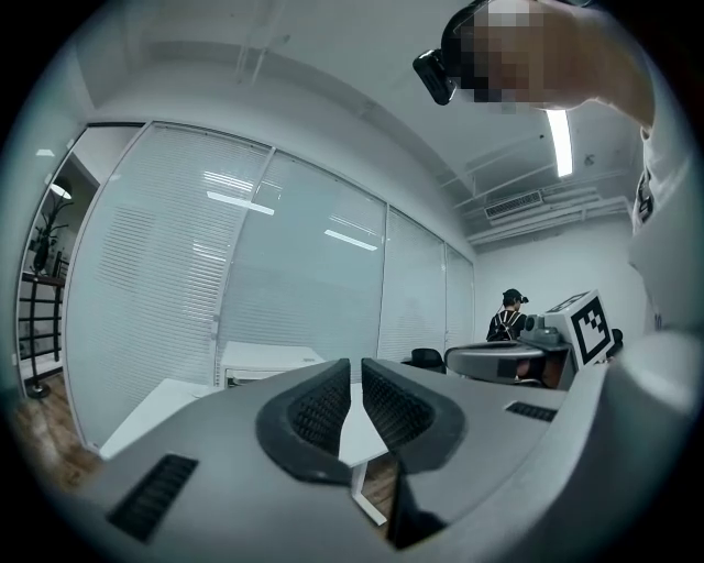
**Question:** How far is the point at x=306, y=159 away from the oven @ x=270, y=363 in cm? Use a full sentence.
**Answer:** From the point at x=306, y=159 to the oven @ x=270, y=363 it is 131.5 cm.

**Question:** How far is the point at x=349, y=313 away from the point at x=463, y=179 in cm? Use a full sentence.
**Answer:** From the point at x=349, y=313 to the point at x=463, y=179 it is 257.3 cm.

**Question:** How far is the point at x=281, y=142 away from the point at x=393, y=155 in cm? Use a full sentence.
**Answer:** From the point at x=281, y=142 to the point at x=393, y=155 it is 133.6 cm.

